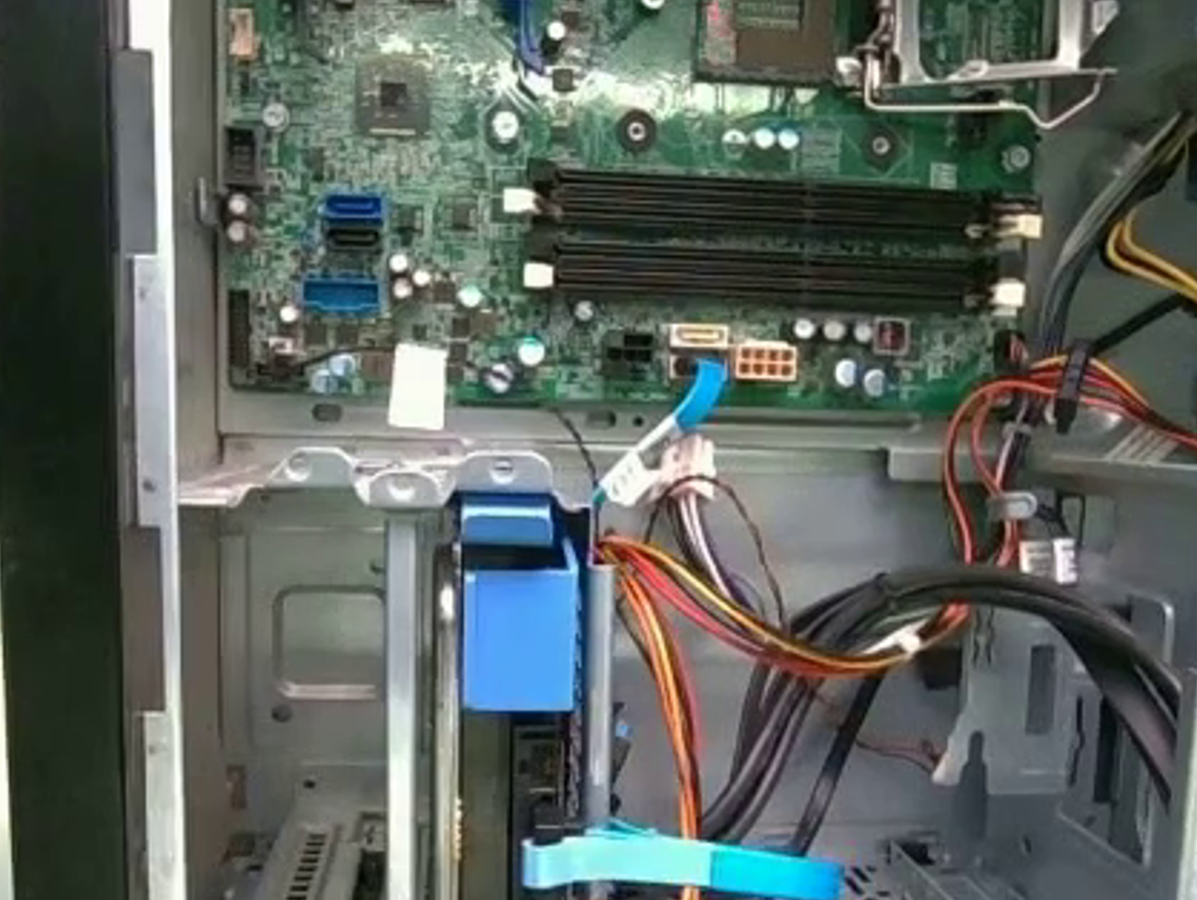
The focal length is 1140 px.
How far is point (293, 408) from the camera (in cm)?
34.4
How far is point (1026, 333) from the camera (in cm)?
36.4
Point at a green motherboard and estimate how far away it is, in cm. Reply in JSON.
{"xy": [545, 139], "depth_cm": 33.6}
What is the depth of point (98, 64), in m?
0.175
